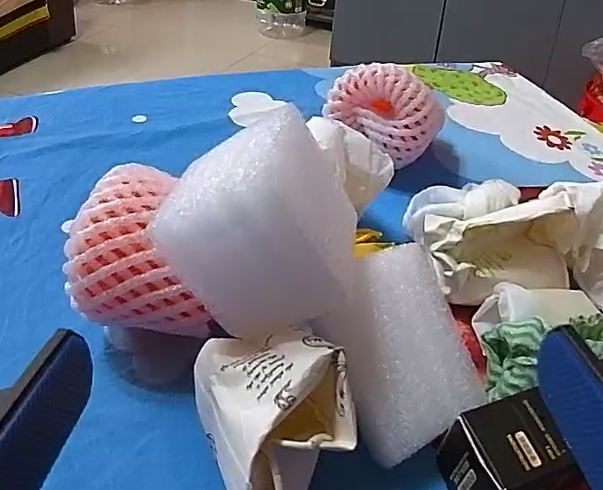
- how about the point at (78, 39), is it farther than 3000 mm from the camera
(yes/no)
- no
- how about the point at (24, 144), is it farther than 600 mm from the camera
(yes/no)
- no
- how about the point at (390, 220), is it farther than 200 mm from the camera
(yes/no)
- yes
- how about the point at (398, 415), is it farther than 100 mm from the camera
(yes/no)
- yes
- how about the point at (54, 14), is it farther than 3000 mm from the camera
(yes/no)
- no
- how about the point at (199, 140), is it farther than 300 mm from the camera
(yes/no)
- yes
